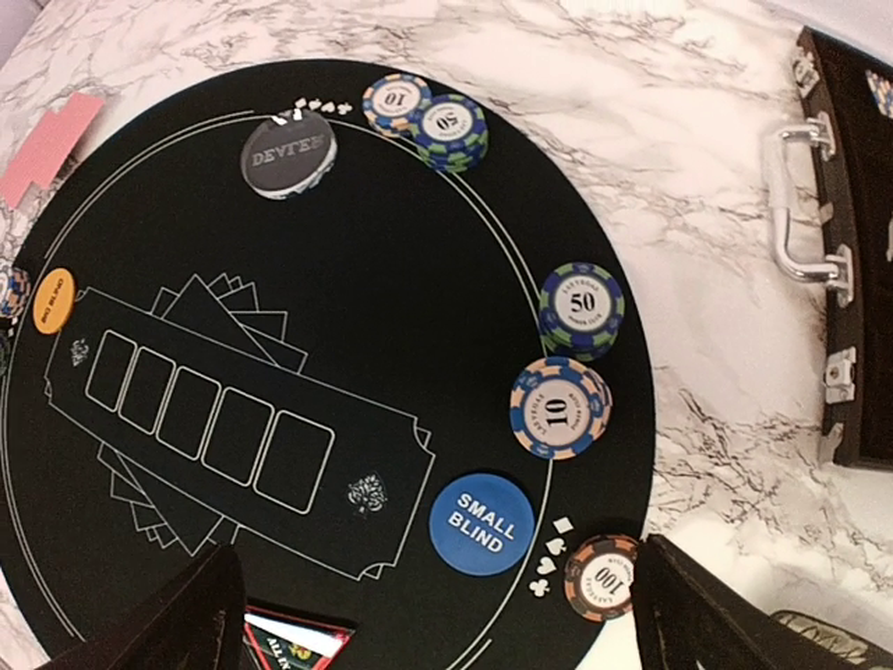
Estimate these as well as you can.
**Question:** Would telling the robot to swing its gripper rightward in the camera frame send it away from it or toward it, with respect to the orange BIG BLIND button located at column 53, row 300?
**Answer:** away from it

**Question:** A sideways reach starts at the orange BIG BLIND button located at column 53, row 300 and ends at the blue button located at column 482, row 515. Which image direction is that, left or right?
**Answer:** right

